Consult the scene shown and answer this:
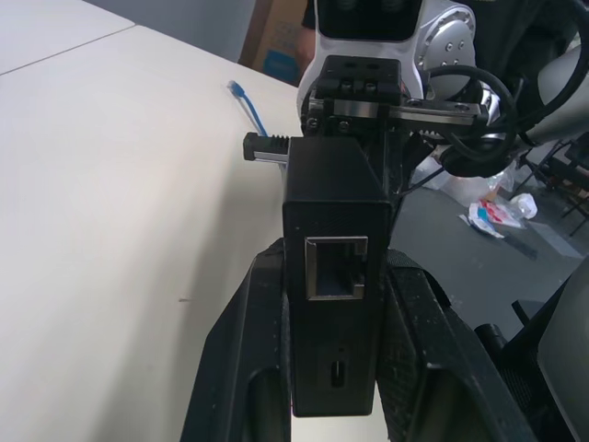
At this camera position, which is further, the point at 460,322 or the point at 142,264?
the point at 142,264

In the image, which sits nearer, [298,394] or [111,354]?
[298,394]

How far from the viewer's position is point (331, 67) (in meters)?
0.165

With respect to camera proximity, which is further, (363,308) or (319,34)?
(319,34)

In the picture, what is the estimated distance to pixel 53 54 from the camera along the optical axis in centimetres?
38.7

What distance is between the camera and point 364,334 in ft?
0.252

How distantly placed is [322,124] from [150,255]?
13.9cm

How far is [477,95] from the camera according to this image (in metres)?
0.261

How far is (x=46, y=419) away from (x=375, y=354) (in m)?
0.149

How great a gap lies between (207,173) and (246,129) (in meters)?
0.115

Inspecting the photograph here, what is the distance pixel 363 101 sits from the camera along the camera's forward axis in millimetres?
154

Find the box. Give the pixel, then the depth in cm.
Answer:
(336, 213), 7.0 cm

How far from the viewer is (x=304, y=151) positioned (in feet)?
0.318

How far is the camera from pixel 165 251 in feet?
0.778

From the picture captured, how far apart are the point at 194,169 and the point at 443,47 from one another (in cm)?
21.8

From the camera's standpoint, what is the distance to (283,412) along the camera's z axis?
2.44 inches

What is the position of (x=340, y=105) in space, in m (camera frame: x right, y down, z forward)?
(0.020, -0.051, 0.157)

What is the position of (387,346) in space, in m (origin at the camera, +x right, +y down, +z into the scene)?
(0.019, 0.025, 0.074)
